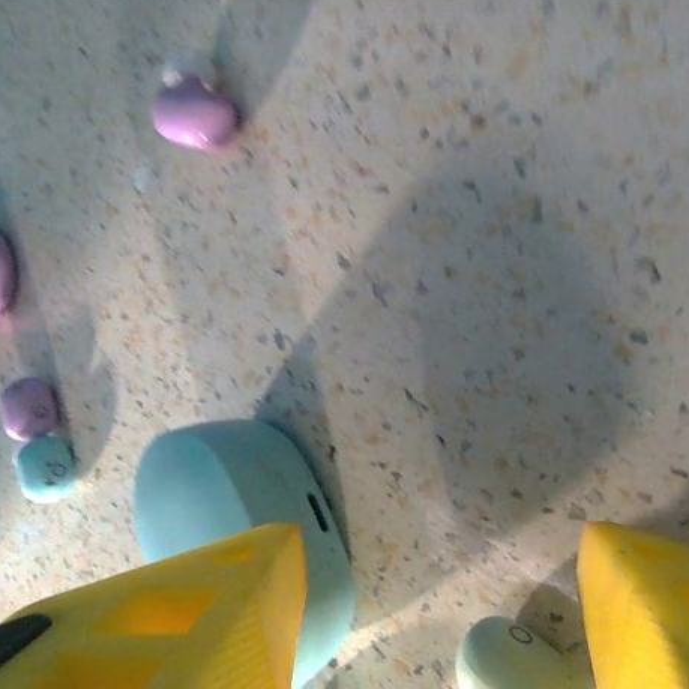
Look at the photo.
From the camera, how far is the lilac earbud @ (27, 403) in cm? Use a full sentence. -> Looking through the camera, the lilac earbud @ (27, 403) is about 19.1 cm away.
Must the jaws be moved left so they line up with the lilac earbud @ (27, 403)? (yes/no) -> yes
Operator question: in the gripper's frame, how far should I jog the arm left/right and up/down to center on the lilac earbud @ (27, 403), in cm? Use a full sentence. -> Aligning the claw with the lilac earbud @ (27, 403) in the end effector's frame takes 13.5 cm to the left and 3.3 cm down.
